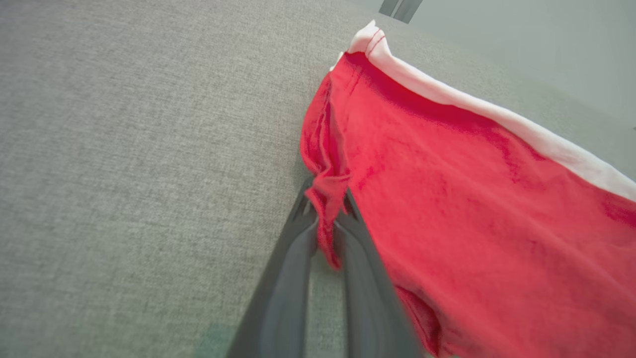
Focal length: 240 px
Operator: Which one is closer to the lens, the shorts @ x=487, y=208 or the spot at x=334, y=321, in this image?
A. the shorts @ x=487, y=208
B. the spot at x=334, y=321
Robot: B. the spot at x=334, y=321
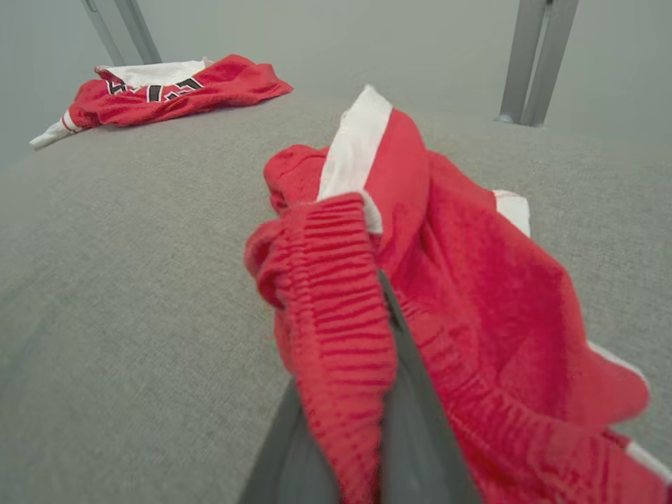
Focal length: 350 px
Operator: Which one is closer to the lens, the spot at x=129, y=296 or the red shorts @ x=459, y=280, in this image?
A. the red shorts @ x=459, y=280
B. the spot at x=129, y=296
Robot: A. the red shorts @ x=459, y=280
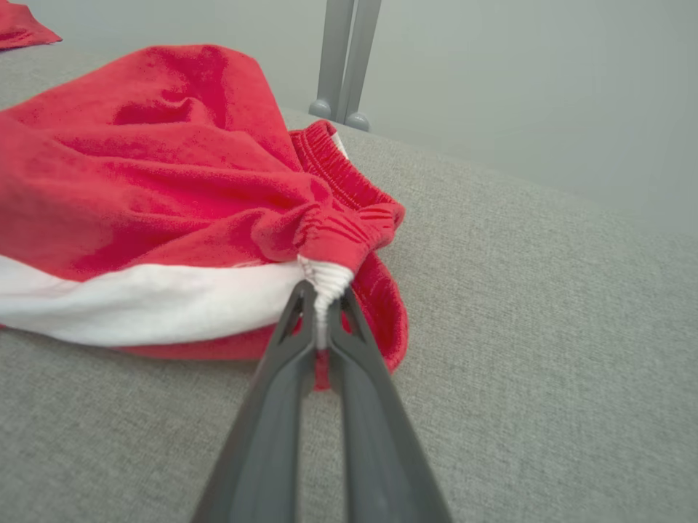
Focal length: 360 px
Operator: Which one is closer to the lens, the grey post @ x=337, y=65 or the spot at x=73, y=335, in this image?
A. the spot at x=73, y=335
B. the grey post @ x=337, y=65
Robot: A. the spot at x=73, y=335
